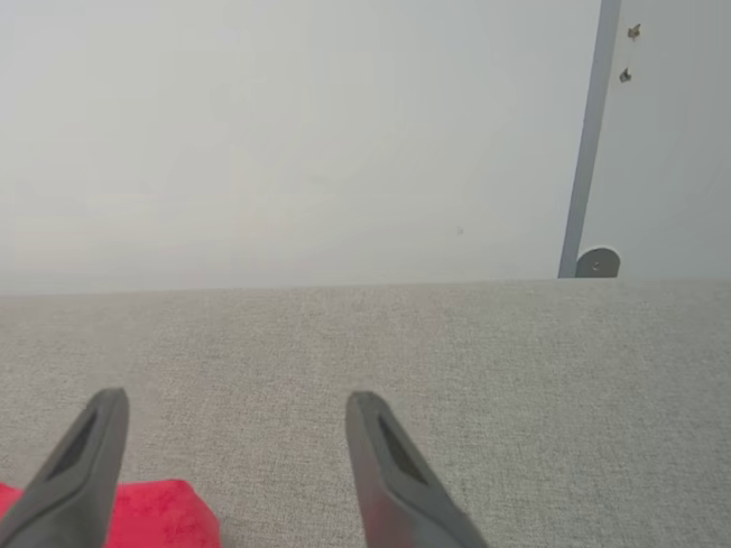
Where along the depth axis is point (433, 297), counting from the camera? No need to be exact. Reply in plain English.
Roughly 41 centimetres from the viewpoint.

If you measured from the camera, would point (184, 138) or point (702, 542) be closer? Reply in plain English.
I'd say point (702, 542).

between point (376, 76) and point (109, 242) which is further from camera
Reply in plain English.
I think point (109, 242).

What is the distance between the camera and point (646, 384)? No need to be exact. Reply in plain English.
31 centimetres, roughly.

